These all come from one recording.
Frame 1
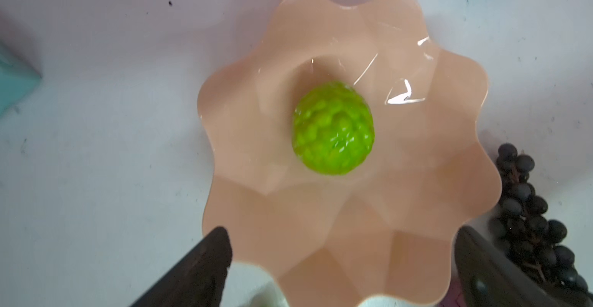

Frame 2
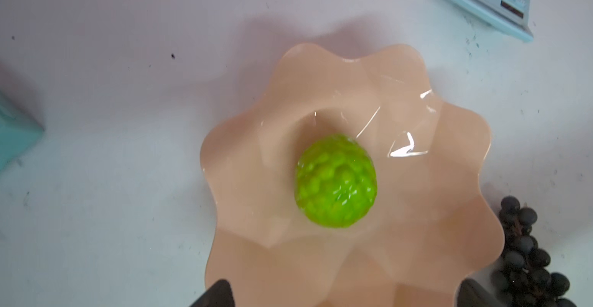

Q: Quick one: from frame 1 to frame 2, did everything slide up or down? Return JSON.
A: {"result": "down"}
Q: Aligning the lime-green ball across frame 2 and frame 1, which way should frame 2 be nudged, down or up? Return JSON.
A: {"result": "up"}
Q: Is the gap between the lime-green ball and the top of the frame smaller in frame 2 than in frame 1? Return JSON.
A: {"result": "no"}
